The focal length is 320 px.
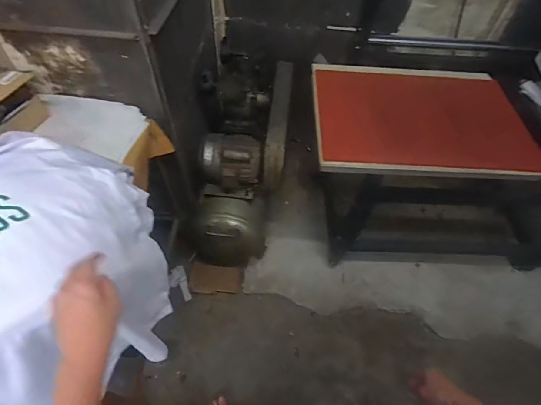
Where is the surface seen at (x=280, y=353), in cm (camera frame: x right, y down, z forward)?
(3.9, 60.3, 128.0)

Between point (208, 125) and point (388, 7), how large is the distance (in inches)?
35.26

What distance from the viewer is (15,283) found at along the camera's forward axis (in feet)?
1.640

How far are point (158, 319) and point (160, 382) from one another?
19.73 inches

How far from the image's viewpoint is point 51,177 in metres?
0.596

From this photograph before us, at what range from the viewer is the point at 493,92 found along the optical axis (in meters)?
0.968

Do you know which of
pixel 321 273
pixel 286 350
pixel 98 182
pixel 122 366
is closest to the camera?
pixel 98 182

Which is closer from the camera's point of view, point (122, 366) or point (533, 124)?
point (533, 124)

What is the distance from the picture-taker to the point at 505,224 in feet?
5.009

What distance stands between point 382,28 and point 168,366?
1647 mm

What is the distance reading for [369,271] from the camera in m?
1.442

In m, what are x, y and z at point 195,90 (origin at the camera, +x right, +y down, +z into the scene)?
(-0.279, -0.416, 1.183)

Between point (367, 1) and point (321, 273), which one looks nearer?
point (367, 1)

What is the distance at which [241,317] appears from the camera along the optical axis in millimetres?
1354

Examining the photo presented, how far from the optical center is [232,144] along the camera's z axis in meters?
1.132

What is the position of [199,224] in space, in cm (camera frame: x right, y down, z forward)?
(-30.4, 9.2, 136.9)

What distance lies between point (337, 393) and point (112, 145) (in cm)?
116.3

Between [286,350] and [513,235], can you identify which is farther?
[513,235]

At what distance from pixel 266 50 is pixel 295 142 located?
532 mm

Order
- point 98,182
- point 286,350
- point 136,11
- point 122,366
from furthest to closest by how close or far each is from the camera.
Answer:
point 286,350
point 122,366
point 136,11
point 98,182

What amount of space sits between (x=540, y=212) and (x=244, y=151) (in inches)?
43.96

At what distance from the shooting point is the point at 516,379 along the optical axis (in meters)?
1.261

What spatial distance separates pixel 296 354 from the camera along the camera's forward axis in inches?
50.41
